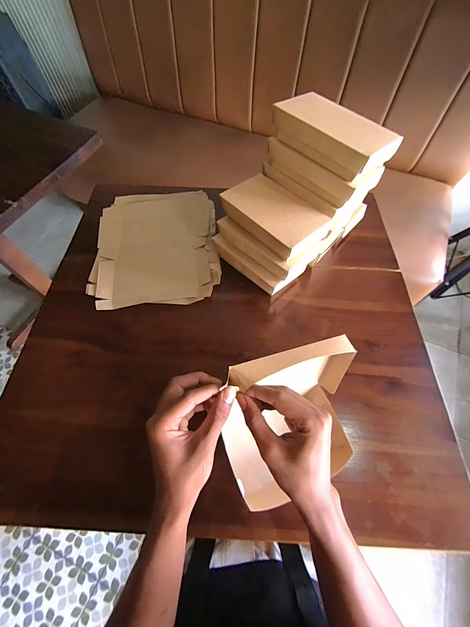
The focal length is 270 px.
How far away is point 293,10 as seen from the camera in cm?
100.7

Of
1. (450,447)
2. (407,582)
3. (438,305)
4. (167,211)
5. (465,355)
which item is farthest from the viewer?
(438,305)

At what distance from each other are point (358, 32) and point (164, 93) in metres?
0.93

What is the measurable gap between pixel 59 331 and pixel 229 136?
138.2cm

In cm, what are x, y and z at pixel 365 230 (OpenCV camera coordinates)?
(34.4, -21.8, 71.0)

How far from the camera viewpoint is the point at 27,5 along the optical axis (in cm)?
152.1

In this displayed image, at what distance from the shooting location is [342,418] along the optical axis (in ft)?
1.55

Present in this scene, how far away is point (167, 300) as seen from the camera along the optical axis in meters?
0.56

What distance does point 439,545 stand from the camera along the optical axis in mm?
386

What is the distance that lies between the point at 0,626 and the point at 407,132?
91.45 inches

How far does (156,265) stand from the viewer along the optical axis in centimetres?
61.3

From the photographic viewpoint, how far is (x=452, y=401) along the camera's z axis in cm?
124.1

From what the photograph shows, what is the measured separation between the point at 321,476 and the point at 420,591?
119.3cm

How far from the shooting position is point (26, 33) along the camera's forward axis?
159.9cm

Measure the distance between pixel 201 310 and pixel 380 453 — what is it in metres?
0.41

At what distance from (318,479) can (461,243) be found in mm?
1939

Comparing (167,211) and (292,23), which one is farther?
(292,23)

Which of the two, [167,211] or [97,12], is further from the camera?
[97,12]

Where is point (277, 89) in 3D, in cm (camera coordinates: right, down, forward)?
(18.7, -99.2, 119.7)

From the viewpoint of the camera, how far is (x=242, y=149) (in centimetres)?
138.4

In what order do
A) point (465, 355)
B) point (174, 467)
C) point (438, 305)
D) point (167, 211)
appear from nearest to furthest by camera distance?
point (174, 467) → point (167, 211) → point (465, 355) → point (438, 305)

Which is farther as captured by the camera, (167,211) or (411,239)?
(411,239)

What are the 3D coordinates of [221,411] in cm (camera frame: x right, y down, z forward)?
(-1.4, 10.2, 27.9)
